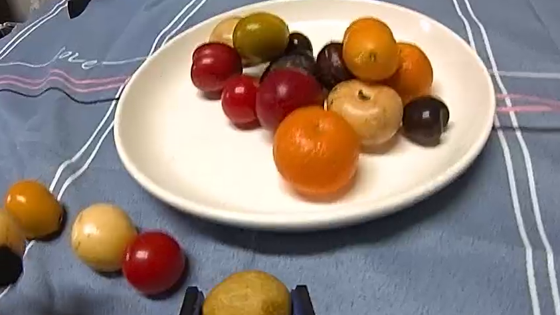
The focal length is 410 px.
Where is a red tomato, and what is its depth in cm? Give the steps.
Location: (153, 264)
Endpoints: (131, 285), (175, 240)
Apparent size = √((175 − 131)² + (285 − 240)²) = 63 px
Real size ≈ 3.1 cm
Distance = focal length × real size / apparent size = 410 × 3.1 / 63 = 20.2 cm
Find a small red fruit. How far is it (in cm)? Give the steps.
Location: (241, 90)
Endpoints: (239, 126), (240, 74)
Apparent size = √((240 − 239)² + (126 − 74)²) = 52 px
Real size ≈ 3.4 cm
Distance = focal length × real size / apparent size = 410 × 3.4 / 52 = 26.8 cm
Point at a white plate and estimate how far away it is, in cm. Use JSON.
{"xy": [175, 137], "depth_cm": 28.0}
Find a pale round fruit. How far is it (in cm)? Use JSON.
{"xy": [101, 233], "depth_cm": 20.4}
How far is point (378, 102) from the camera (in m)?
0.223
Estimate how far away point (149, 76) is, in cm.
30.6
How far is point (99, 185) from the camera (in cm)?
27.5
